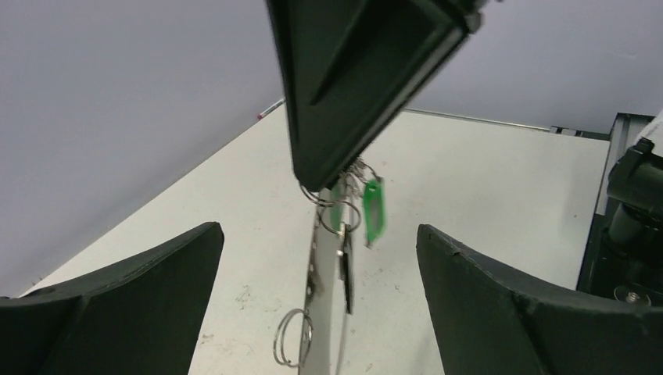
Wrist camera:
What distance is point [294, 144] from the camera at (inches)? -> 5.2 in
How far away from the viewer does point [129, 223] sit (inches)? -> 25.2 in
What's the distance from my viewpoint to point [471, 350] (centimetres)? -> 9.1 cm
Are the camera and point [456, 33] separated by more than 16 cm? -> Nope
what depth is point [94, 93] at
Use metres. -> 0.590 m
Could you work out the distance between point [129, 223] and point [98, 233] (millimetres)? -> 80 mm
